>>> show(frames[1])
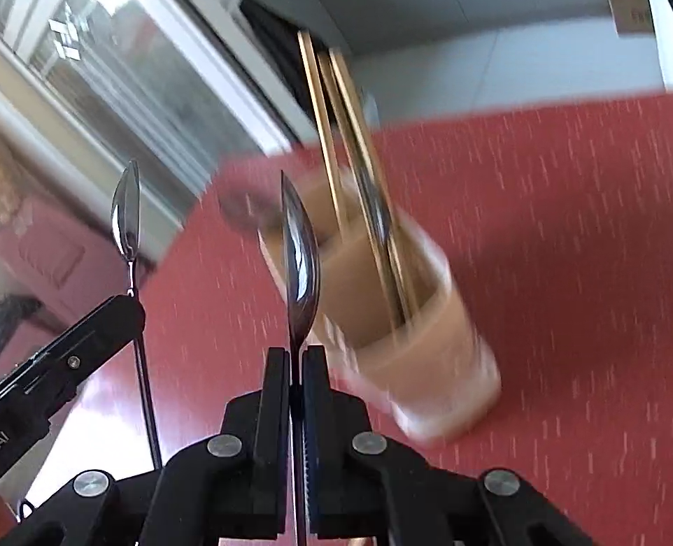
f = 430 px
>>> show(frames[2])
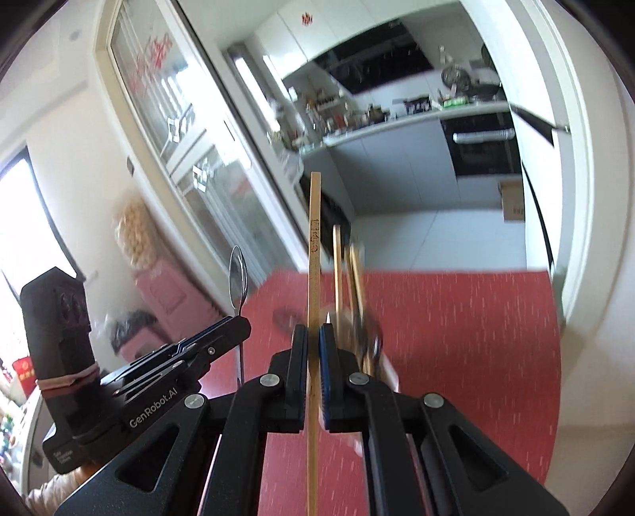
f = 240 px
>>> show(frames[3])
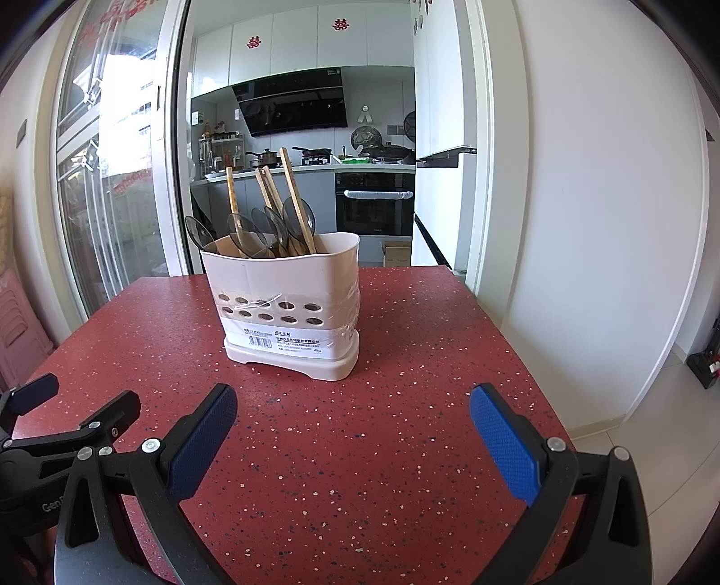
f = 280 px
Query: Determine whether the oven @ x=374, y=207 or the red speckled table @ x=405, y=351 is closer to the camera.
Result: the red speckled table
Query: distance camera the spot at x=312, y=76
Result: approx. 147.2 centimeters
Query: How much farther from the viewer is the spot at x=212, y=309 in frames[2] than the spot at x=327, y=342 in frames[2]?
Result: approx. 141.8 centimeters
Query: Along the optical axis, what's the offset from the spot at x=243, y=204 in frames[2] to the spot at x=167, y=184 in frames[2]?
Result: approx. 17.4 centimeters
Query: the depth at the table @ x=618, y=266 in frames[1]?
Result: approx. 27.1 centimeters
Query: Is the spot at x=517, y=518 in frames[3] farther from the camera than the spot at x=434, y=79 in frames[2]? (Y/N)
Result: N
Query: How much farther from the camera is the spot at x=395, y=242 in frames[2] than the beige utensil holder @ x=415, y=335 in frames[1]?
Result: 143.5 centimeters
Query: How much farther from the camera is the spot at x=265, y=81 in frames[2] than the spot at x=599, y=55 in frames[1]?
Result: 68.7 centimeters
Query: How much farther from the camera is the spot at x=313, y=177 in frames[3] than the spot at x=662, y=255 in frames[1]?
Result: 144.5 centimeters
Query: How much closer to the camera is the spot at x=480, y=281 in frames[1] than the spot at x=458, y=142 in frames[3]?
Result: 14.9 centimeters
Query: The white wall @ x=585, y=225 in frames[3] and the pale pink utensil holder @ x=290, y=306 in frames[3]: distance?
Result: approx. 48.2 centimeters
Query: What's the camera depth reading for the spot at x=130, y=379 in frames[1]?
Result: approx. 49.6 centimeters
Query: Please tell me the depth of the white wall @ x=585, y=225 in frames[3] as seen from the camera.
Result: approx. 33.4 centimeters
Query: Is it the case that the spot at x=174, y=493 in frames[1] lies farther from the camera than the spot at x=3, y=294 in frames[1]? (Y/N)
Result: N
